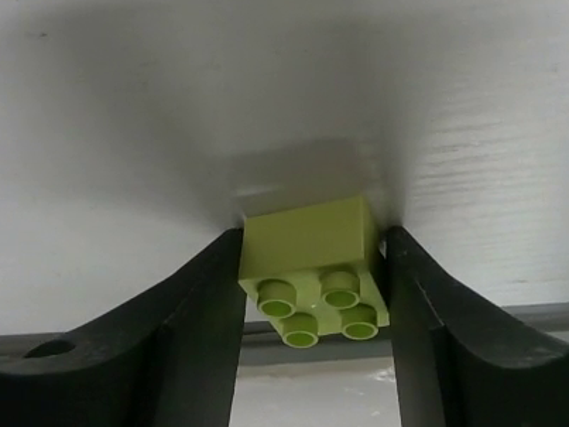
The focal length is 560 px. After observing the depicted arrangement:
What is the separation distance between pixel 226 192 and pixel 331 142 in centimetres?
3.2

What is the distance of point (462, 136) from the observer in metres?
0.120

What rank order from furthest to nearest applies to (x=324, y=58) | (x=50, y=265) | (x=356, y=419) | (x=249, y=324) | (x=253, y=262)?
1. (x=356, y=419)
2. (x=249, y=324)
3. (x=50, y=265)
4. (x=253, y=262)
5. (x=324, y=58)

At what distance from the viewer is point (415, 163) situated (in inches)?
5.05

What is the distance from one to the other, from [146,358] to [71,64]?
7.0 centimetres

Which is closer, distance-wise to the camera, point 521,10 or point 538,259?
point 521,10

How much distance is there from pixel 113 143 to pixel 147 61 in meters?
0.027

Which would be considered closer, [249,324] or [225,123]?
[225,123]

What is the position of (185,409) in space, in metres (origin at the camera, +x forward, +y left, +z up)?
(0.085, 0.014, -0.028)

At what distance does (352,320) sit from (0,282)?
0.388 ft

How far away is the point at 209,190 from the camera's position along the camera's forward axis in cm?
14.4

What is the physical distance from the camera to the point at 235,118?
0.123 meters

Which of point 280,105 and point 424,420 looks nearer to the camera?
point 424,420

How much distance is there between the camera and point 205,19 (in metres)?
0.104

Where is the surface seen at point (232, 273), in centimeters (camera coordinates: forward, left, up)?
(11.6, 1.0, -1.2)

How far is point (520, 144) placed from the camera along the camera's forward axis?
12.1 centimetres

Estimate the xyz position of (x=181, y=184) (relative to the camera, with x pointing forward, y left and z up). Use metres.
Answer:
(0.143, 0.026, 0.007)

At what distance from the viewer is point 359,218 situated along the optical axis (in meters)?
0.134

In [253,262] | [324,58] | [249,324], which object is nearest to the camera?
[324,58]

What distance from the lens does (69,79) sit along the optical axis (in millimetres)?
120

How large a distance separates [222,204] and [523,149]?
0.076 m

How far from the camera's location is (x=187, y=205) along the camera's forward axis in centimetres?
14.9

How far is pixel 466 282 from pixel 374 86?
8.0 centimetres
